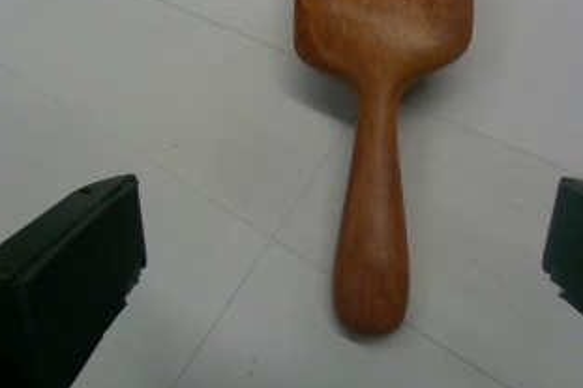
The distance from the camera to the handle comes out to 6.1 in.
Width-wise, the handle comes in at 0.9 in.
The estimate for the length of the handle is 3.9 in.
